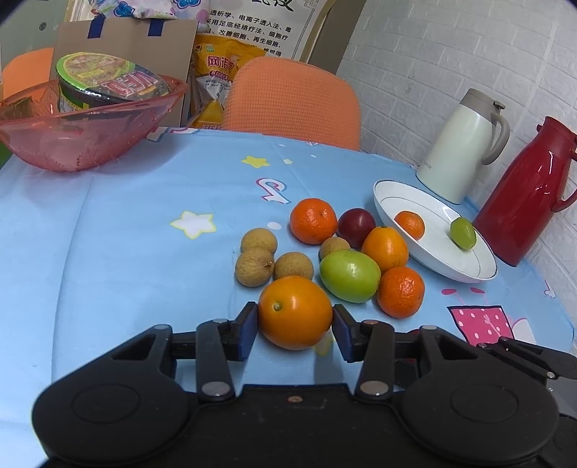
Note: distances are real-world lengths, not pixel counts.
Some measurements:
- Length of the straight line joining the spot at pixel (441, 268) and the spot at pixel (407, 314)?
- 0.080 m.
- Length of the straight line joining the spot at pixel (321, 42) and the spot at pixel (199, 131)?
- 0.802 m.
- Length of the straight line joining the spot at pixel (399, 201) and the spot at pixel (281, 188)?
- 0.179 m.
- how far away is the spot at pixel (441, 268) from the camera in this shot
- 0.239 m.
- So how far away from us is the spot at pixel (407, 314) in this picture?
- 0.192 m.
- Is the spot at pixel (281, 188) less than 0.1 m out from the lens?
- Nope.
